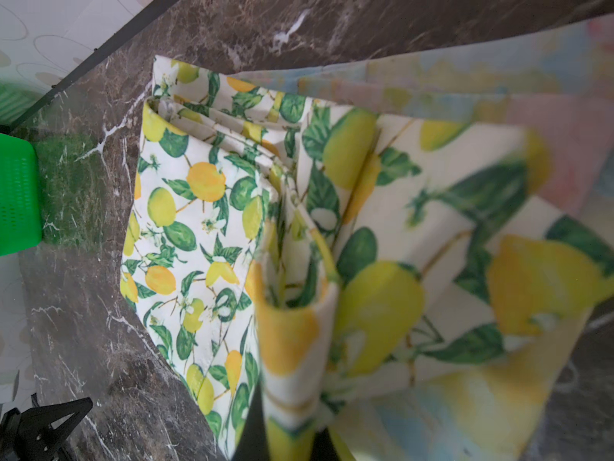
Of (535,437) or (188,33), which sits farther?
(188,33)

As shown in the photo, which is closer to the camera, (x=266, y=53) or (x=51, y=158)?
(x=266, y=53)

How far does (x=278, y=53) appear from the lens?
0.168 m

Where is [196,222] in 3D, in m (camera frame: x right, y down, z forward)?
(-0.071, -0.005, 0.157)

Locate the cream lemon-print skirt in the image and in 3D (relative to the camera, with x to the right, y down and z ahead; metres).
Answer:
(196, 223), at (-0.071, -0.004, 0.158)

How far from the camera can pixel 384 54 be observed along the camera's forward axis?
0.137m

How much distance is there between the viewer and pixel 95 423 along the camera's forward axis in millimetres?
432

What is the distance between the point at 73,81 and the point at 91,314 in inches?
13.17

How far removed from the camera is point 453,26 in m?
0.122

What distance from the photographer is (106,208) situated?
325 millimetres

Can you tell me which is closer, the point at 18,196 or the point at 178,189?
the point at 178,189

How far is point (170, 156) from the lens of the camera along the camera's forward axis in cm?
14.8

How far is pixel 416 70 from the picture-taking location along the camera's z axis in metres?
0.126

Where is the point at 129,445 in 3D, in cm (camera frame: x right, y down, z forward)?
(-26.5, 29.7, 36.0)

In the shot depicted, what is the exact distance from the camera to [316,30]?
0.505 ft

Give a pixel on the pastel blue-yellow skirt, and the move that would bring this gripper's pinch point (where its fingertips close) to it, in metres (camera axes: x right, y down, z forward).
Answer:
[435, 79], offset (0.066, -0.114, 0.028)

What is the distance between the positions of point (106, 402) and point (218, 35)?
514 mm

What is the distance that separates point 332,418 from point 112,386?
0.466 metres

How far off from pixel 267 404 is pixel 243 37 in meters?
0.209
